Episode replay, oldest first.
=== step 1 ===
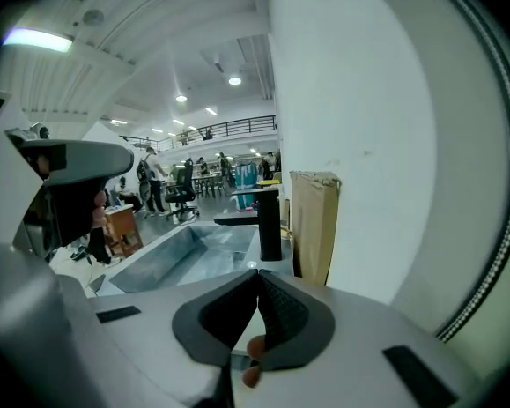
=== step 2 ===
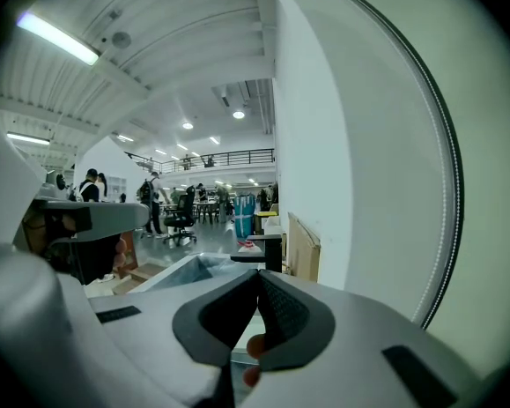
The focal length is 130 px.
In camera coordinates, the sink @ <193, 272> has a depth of 0.614 m.
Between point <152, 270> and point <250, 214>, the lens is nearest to point <152, 270>.
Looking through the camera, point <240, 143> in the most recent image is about 6.451 m away.
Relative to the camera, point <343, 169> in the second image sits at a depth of 0.135 m.
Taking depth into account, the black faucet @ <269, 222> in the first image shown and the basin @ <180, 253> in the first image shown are 0.476 m apart.
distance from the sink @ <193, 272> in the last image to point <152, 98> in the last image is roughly 2.633 m
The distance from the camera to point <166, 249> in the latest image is 2.338 m.
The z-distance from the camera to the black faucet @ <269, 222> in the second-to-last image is 0.289 m.
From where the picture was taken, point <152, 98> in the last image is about 1.502 m away.
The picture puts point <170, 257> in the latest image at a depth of 1.965 m.
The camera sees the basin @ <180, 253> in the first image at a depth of 0.537 m.
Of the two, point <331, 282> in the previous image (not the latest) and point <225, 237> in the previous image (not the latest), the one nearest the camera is point <331, 282> in the previous image (not the latest).
